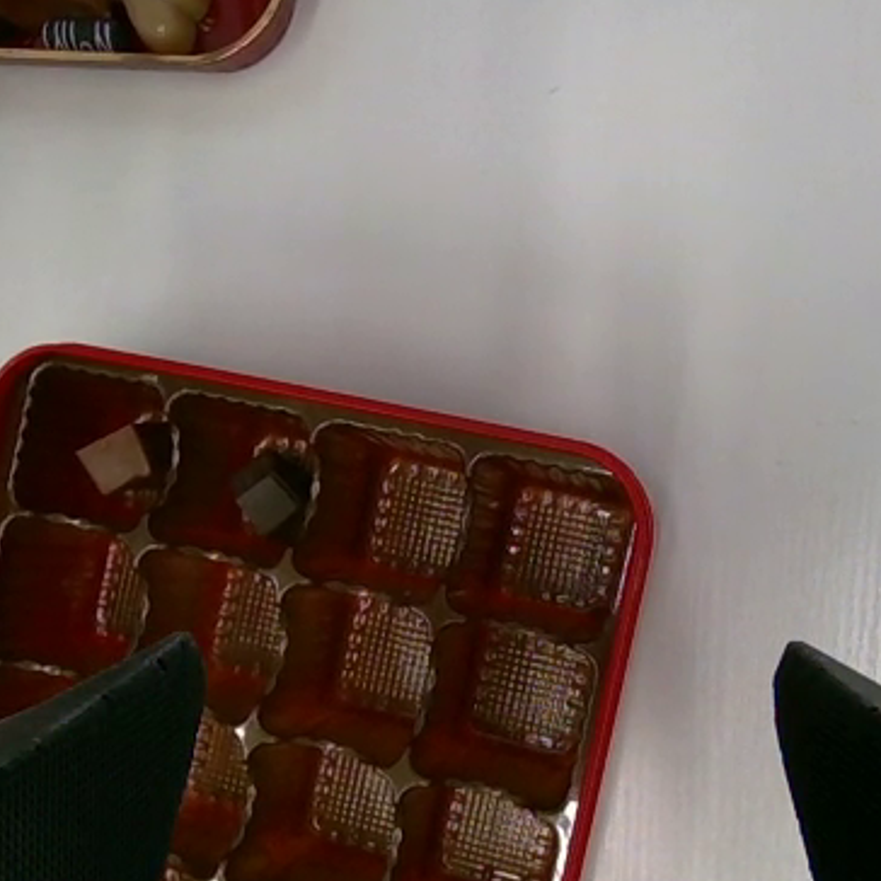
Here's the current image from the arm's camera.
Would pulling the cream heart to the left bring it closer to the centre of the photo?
no
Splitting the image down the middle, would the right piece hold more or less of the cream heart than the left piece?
less
